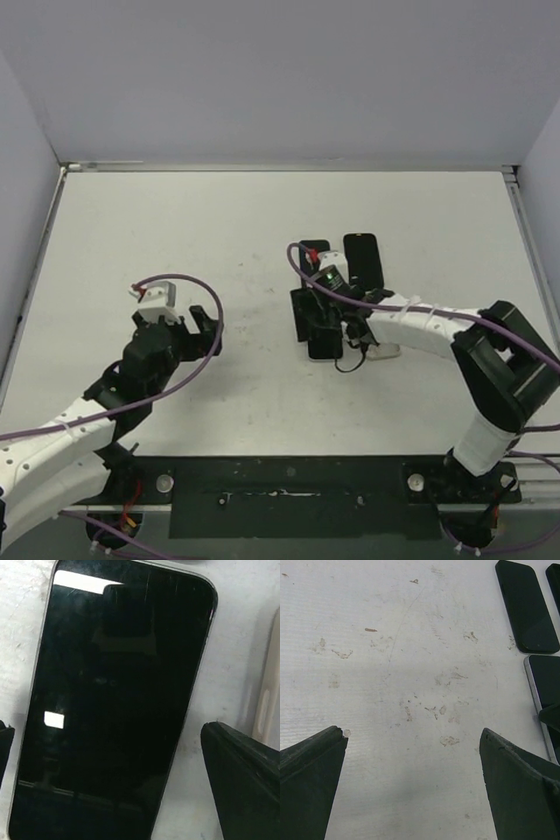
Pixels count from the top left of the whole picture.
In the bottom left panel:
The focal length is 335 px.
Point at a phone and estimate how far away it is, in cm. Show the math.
Location: (111, 708)
Edge pixels: (31, 694), (181, 728)
Apparent size = sqrt((181 - 31)^2 + (728 - 694)^2) = 154 px
Actual size: about 7.0 cm
Distance from the camera = focal length * actual size / apparent size = 335 * 7.0 / 154 = 15.2 cm
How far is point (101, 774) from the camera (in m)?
0.16
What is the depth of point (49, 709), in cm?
15.3
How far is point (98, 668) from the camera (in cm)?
14.8
